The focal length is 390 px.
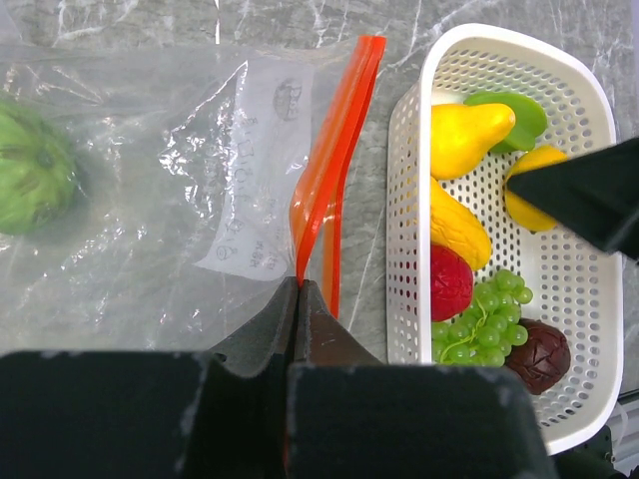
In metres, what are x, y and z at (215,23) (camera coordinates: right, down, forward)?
(-0.084, -0.180, 0.318)

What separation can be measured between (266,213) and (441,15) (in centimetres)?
29.6

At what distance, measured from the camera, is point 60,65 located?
272mm

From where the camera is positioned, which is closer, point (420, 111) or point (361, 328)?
point (420, 111)

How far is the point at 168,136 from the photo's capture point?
0.299 metres

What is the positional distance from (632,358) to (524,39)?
46.0 cm

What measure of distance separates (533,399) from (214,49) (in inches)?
17.44

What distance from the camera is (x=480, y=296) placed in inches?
14.80

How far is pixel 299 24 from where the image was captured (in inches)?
13.71

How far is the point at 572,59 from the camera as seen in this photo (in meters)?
0.360

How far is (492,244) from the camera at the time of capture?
41.8 centimetres

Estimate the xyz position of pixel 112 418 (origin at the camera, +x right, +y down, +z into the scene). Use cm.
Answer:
(-1.6, 1.4, 3.0)

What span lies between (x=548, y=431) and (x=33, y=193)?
1.476 ft

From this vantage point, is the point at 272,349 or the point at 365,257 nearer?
the point at 272,349

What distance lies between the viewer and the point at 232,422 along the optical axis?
1.88 inches

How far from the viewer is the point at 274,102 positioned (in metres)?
0.335

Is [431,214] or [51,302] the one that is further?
[431,214]
